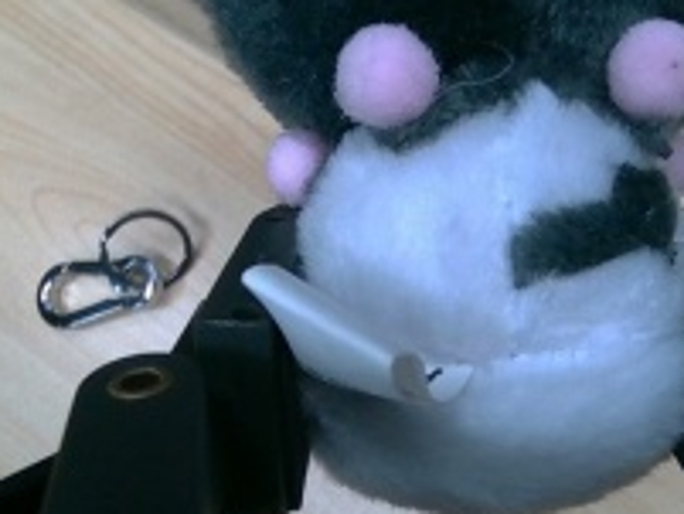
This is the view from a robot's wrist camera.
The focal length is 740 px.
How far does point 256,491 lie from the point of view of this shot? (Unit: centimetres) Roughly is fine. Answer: about 8 cm
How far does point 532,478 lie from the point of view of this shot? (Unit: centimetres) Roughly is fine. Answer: about 8 cm
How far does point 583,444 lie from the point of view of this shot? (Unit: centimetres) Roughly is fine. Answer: about 7 cm
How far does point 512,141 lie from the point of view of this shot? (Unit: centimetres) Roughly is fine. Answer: about 7 cm
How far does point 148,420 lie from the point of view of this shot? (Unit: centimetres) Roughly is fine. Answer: about 7 cm
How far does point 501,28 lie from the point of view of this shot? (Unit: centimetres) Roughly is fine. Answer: about 7 cm
